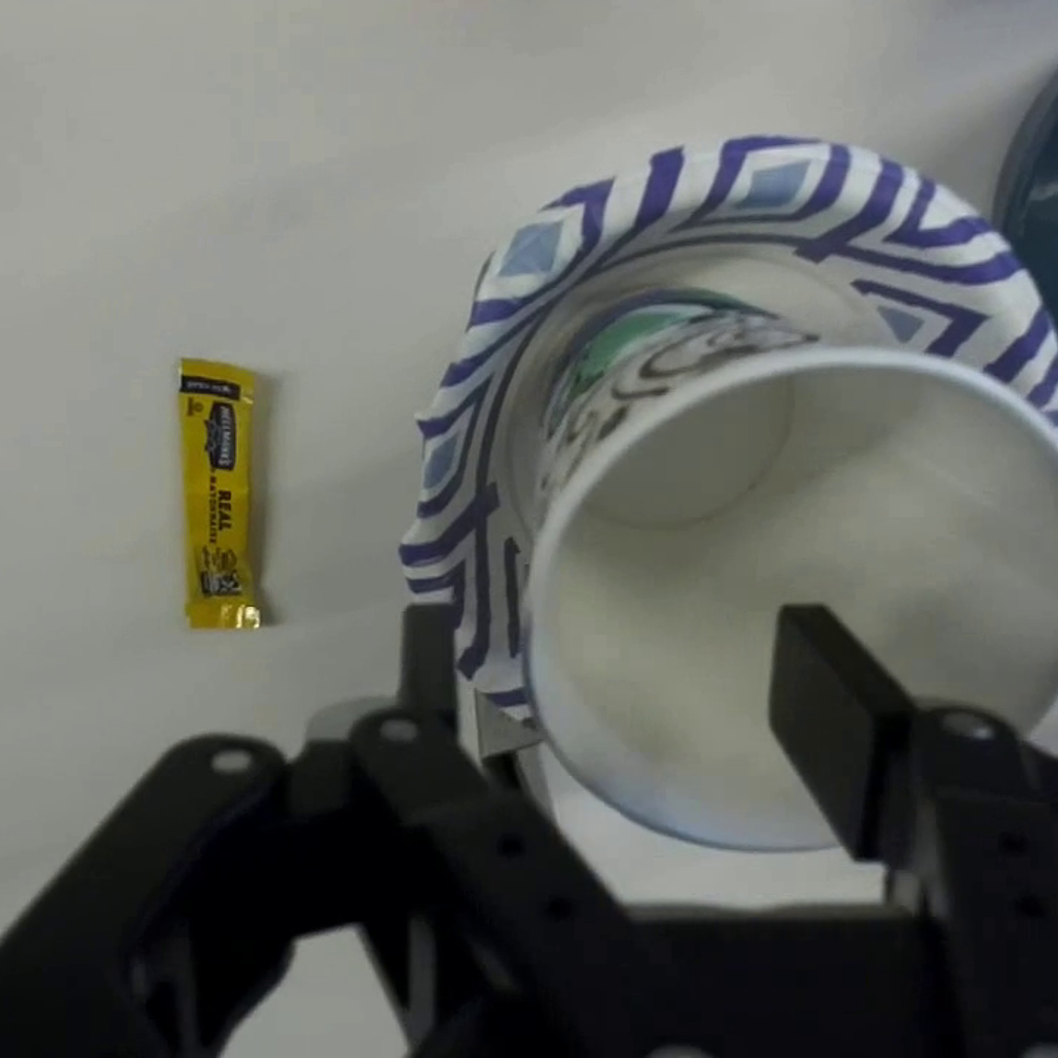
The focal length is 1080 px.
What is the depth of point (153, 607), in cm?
42.8
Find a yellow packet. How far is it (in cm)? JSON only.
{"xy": [218, 492], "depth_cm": 39.5}
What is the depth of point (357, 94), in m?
0.339
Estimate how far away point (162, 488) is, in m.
0.403
